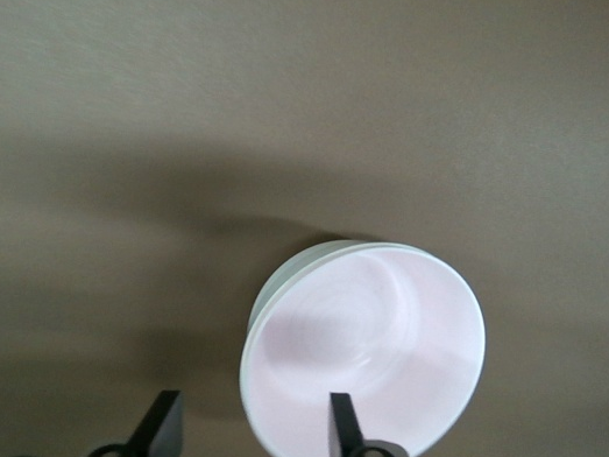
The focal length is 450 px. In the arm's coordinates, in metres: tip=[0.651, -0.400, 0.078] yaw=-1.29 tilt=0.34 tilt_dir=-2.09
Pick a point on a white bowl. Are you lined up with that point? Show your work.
White bowl: at (374, 321)
Going straight down, the gripper lands at: (225, 311)
Error right in the picture ≈ 0.083 m
Error up in the picture ≈ -0.013 m
Picture right, in the arm's axes = (cos(yaw), sin(yaw)) = (cos(-1.29), sin(-1.29)) = (0.277, -0.961)
Picture up, in the arm's axes = (-sin(yaw), cos(yaw)) = (0.961, 0.277)
Move = error right * picture right + error up * picture up = 0.083 * (0.277, -0.961) + (-0.013) * (0.961, 0.277) = (0.010, -0.083) m
Target = tip + move = (0.651, -0.400) + (0.010, -0.083) = (0.661, -0.483) m
Length of the move = sqrt(0.010^2 + (-0.083)^2) = 0.084 m
Lined up (within 0.02 m)? 0.084 >= 0.02, so no
